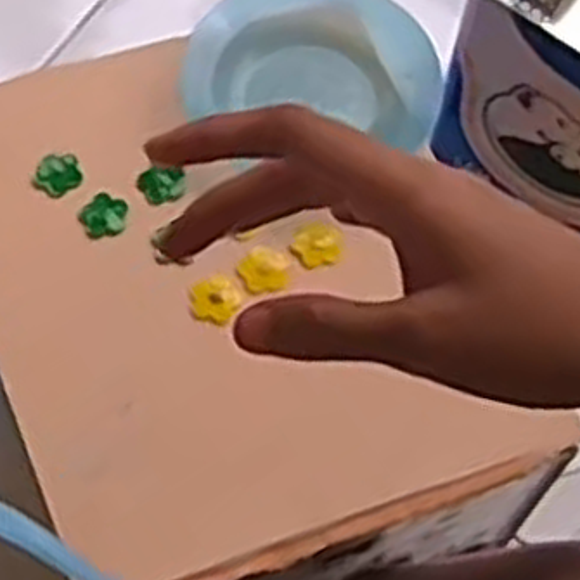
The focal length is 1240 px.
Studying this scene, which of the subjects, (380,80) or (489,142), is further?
(489,142)

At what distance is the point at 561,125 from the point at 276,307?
1.474 feet

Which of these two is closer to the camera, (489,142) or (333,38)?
(333,38)

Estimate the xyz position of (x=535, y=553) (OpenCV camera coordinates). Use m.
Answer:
(0.086, 0.092, 0.440)

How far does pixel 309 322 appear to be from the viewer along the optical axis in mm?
311

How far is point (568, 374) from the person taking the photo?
0.964 feet

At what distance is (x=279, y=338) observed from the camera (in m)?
0.319

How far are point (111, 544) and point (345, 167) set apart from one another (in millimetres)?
385

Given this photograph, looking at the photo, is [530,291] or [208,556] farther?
[208,556]

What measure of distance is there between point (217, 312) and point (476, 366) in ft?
0.970

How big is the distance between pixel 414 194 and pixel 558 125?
448 mm

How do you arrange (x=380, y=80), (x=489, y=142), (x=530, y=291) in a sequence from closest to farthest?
1. (x=530, y=291)
2. (x=380, y=80)
3. (x=489, y=142)

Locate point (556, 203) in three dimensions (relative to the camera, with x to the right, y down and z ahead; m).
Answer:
(0.166, -0.054, 0.780)

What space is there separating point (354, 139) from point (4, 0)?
97.4cm

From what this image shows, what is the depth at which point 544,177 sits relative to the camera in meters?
0.768

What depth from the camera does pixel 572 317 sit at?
289 mm

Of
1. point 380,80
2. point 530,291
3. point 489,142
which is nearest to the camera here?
point 530,291

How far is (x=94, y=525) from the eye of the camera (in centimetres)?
64.2

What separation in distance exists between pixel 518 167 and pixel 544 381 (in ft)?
1.625

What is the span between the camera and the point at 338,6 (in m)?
0.646

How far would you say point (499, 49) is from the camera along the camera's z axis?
710 millimetres

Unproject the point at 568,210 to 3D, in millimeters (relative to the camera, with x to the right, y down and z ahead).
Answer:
(173, -50, 779)

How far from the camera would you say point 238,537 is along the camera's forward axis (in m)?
0.645
